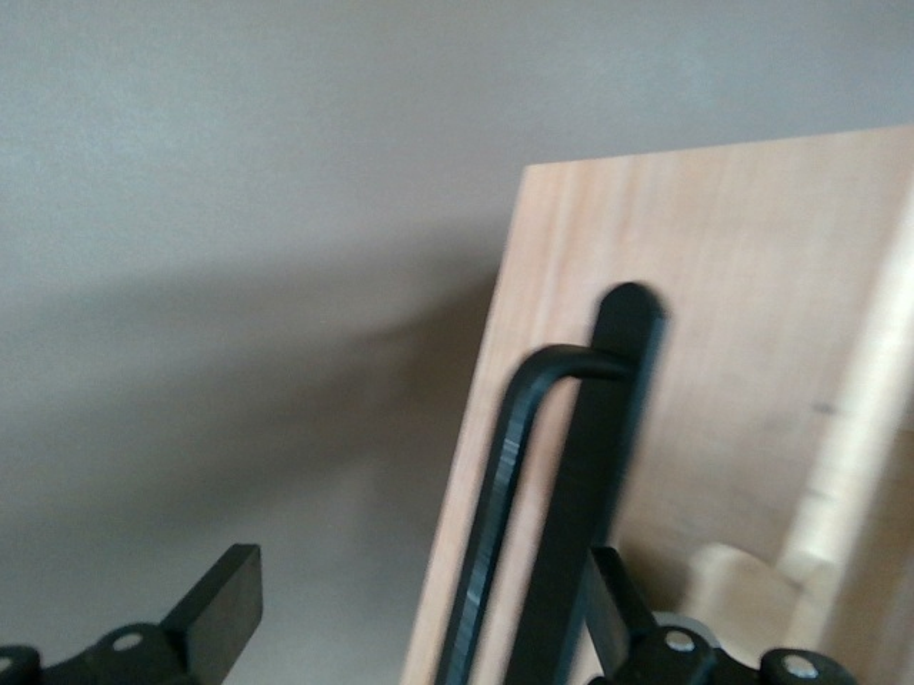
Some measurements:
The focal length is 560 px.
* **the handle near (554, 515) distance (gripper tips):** 45 mm.
